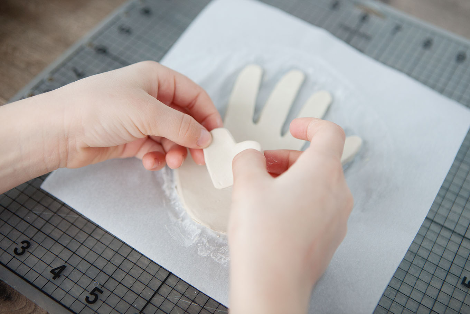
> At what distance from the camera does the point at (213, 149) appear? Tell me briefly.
The depth is 22.4 centimeters.
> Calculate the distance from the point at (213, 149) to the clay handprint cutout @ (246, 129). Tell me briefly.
Roughly 4.2 centimeters.
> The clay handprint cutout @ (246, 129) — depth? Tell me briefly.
25.8 centimeters from the camera.
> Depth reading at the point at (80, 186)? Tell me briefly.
23.8 centimeters.
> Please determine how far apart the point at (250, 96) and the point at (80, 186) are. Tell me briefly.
About 12.4 centimeters, straight-line.
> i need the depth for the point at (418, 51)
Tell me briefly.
28.8 centimeters or so.
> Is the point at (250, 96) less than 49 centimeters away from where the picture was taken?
yep
